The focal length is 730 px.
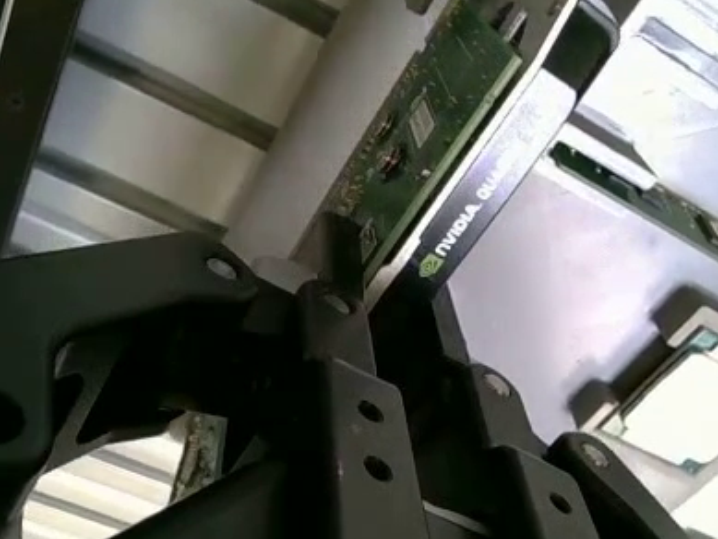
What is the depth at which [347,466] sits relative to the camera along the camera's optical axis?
7.7cm

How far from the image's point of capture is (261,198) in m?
0.233

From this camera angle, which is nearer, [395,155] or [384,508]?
[384,508]

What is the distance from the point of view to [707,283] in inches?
9.62

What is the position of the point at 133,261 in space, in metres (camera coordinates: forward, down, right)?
(0.099, -0.001, -0.031)

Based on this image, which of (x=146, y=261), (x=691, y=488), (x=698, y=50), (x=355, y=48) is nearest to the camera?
(x=146, y=261)

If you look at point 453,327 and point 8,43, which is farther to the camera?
point 8,43

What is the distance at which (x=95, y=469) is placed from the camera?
305 mm

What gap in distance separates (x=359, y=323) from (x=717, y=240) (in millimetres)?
144

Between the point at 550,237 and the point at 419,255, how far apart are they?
11.9 cm

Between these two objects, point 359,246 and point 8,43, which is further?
point 8,43

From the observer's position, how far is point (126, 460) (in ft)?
0.988

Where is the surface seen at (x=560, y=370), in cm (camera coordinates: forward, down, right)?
(26.3, 3.6, 7.2)

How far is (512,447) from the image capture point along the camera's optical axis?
0.329 ft

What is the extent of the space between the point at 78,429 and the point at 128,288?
0.020m

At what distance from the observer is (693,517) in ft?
1.025

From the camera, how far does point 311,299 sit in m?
0.114

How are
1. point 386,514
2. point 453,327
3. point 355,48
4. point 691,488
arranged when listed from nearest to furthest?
1. point 386,514
2. point 453,327
3. point 355,48
4. point 691,488

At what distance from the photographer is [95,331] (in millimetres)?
85

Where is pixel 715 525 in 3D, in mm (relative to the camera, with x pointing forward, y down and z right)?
(316, 112, 156)

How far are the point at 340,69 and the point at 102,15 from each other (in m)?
0.069

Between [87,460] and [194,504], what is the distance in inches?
10.04

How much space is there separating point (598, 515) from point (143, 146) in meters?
0.177
